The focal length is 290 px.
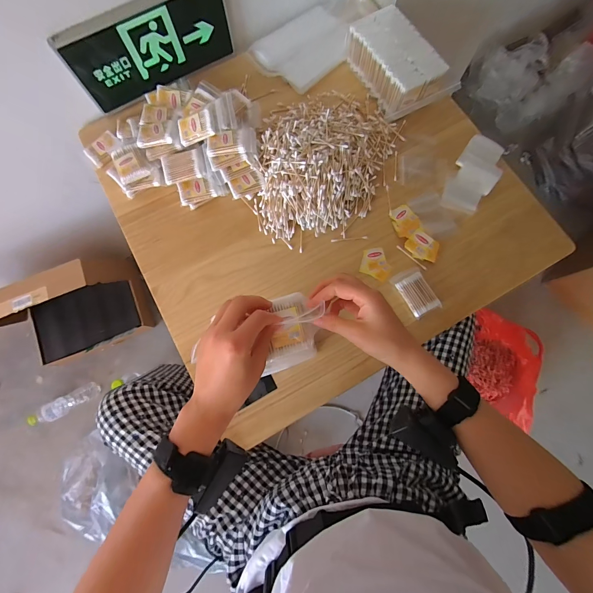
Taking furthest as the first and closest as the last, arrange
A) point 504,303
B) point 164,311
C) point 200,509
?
point 504,303, point 164,311, point 200,509

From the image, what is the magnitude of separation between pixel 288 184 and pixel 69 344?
0.966 meters

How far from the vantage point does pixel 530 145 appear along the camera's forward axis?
52.52 inches

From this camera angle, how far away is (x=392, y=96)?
0.625 meters

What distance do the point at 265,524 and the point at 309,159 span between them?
595mm

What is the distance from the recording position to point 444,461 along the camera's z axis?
0.299 meters

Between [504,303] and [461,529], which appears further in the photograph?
[504,303]

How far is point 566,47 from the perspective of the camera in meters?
1.375

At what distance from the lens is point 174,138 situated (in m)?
0.569

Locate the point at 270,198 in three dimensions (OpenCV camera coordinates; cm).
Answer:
(-5.1, -19.5, 58.3)

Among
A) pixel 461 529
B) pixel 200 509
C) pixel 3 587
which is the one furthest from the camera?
pixel 3 587

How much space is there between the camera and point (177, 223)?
61.2cm

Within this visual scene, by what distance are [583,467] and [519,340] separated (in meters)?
0.618

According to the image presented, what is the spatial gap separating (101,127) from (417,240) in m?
0.732

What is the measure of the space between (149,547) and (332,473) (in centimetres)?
23.6

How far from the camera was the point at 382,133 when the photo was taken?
0.648 meters

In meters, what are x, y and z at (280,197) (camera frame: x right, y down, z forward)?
(-0.031, -0.195, 0.575)

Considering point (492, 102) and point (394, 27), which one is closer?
point (394, 27)

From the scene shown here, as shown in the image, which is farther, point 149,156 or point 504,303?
point 504,303

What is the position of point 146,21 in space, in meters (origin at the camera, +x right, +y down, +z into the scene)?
(-0.282, -0.515, 0.550)

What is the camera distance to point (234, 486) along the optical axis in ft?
1.602

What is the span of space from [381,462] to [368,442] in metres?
0.061

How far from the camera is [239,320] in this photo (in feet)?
1.043
